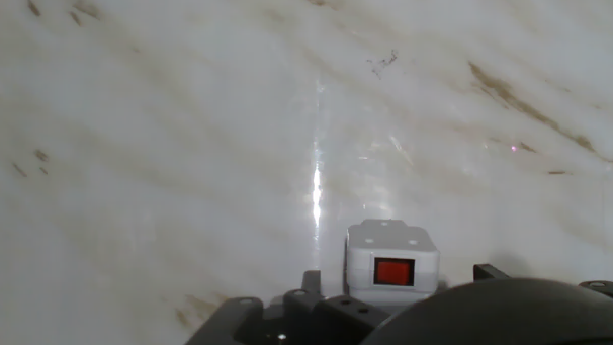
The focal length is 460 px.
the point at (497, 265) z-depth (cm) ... 28
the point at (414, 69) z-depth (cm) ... 31
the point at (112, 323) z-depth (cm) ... 29
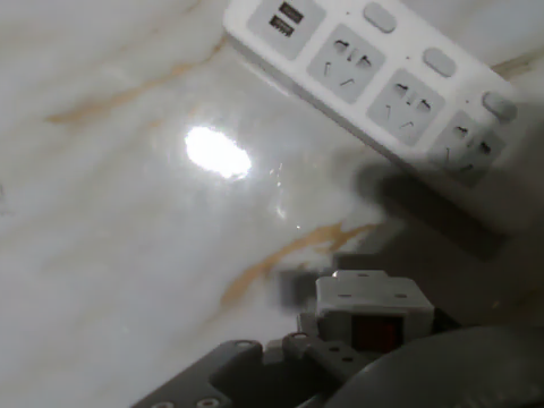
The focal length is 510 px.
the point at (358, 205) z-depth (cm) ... 32
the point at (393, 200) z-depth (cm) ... 32
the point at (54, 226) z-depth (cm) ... 33
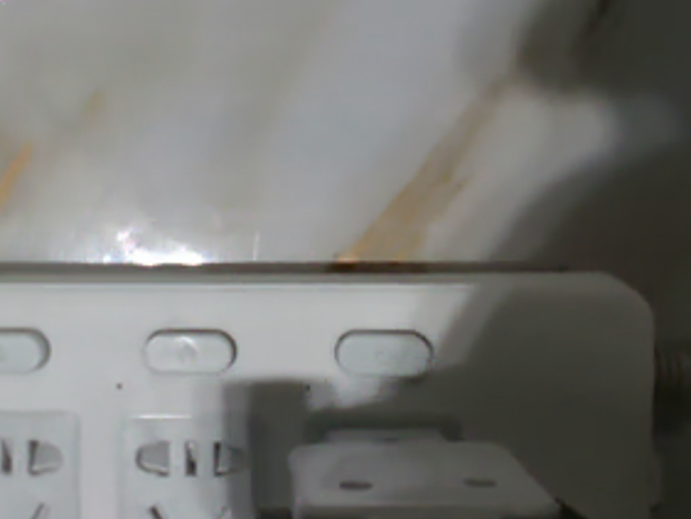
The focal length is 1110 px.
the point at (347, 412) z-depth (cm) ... 24
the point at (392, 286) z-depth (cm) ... 24
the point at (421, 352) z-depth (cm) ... 24
